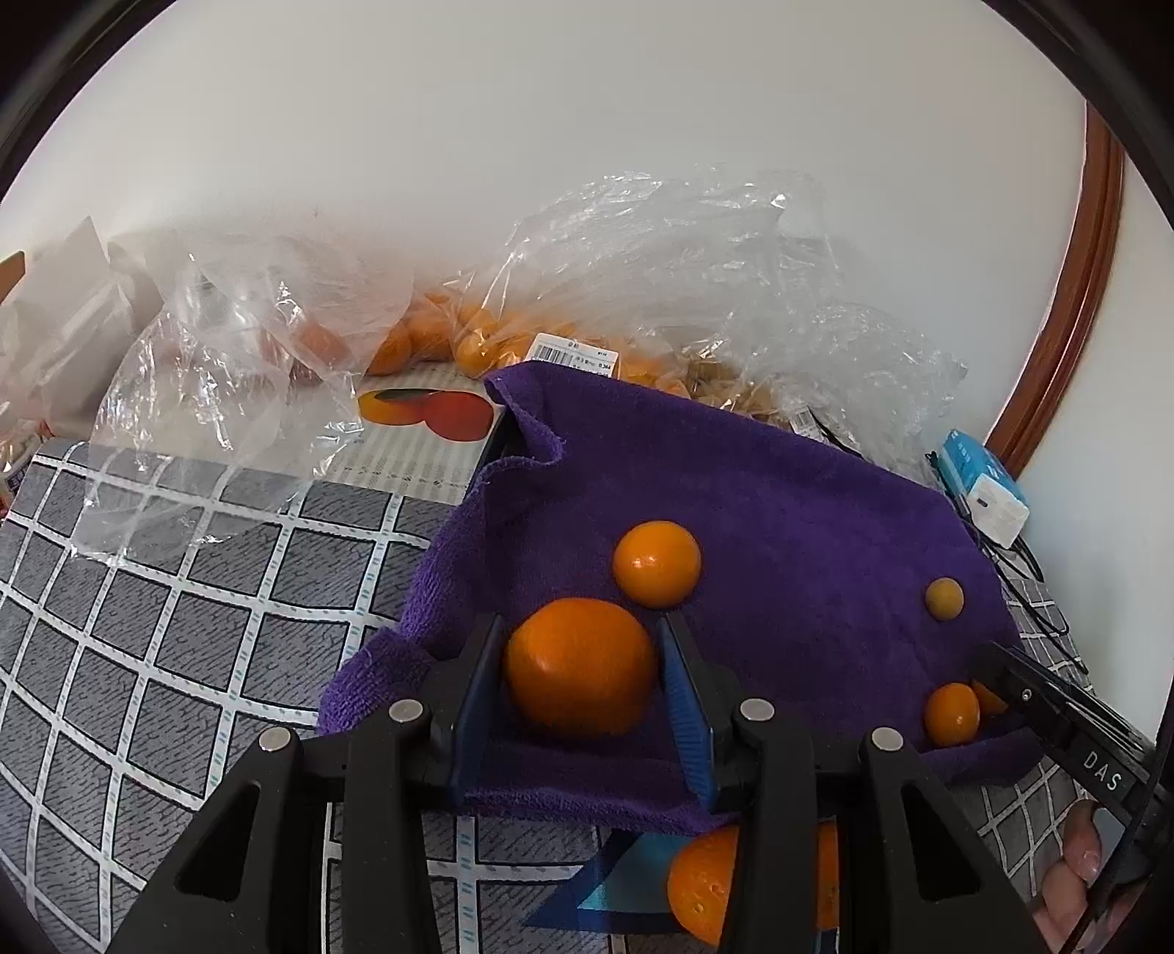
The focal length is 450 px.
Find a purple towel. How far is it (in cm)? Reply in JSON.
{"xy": [821, 551], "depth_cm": 23.0}
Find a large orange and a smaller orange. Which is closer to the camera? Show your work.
Large orange: at (580, 664), depth ~ 9.8 cm
Smaller orange: at (658, 555), depth ~ 16.3 cm
Compare the depths: 9.8 < 16.3
Closer to the camera: large orange
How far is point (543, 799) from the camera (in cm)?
9.1
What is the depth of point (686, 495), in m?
0.237
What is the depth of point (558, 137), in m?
0.262
